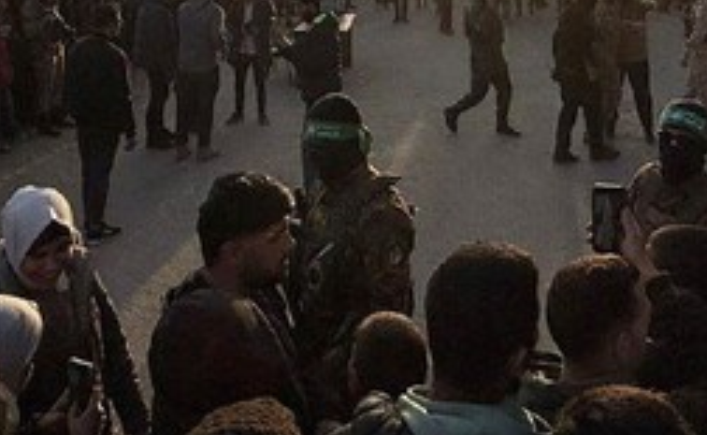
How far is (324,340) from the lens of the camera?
406 centimetres

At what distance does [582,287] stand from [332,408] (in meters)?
1.25

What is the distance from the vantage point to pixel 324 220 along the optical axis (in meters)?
4.07

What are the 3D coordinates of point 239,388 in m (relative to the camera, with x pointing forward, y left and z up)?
(2.49, 0.25, -0.38)

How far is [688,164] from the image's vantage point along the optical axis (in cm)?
443

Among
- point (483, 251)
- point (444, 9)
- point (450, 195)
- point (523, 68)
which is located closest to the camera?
point (483, 251)

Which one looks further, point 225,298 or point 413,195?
point 413,195

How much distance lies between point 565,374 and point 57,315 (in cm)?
175

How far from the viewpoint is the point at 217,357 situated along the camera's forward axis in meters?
2.48

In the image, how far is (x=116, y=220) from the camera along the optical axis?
8996mm

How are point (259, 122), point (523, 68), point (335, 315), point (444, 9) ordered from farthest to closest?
point (444, 9) → point (523, 68) → point (259, 122) → point (335, 315)

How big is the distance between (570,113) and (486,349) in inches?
325

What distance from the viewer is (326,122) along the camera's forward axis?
4072mm

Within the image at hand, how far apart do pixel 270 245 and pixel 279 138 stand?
8490 mm

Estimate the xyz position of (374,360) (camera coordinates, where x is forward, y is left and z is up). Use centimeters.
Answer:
(296, -6, -38)

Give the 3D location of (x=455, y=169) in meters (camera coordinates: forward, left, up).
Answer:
(10.32, -0.98, 0.46)

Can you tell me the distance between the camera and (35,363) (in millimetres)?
3495

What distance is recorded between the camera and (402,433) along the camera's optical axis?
2166mm

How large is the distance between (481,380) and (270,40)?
10933mm

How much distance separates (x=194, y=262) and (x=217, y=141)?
4036mm

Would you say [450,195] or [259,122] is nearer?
[450,195]

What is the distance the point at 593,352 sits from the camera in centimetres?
249

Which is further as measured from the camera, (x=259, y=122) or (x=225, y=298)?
(x=259, y=122)
